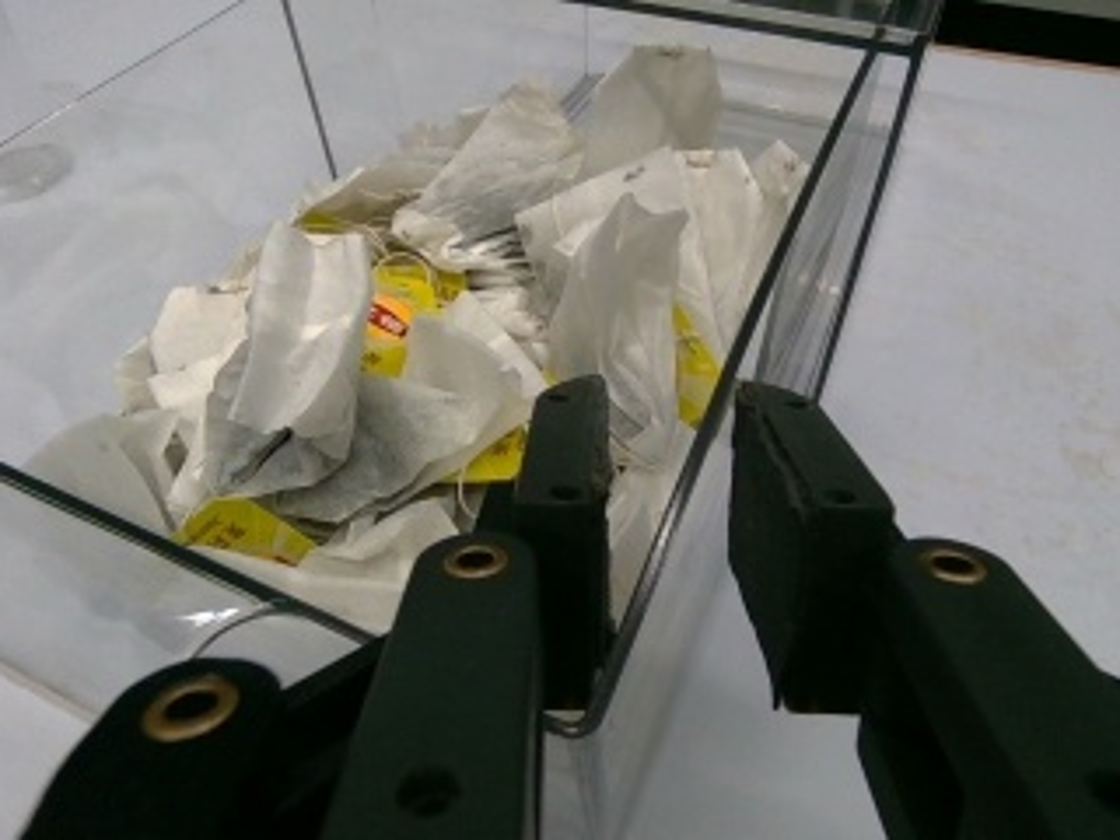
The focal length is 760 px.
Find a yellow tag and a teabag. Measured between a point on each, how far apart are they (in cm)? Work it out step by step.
Yellow tag: pixel (229, 523), depth ≈ 12.2 cm
Teabag: pixel (610, 337), depth ≈ 14.1 cm
Gap in the image plane ≈ 6.9 cm
Depth gap = 14.1 - 12.2 = 1.9 cm
Total distance = √(gap in the image plane² + depth gap²) = √(6.9² + 1.9²) = 7.2 cm
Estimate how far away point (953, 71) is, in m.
0.389
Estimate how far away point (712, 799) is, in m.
0.158
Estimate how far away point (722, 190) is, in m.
0.172
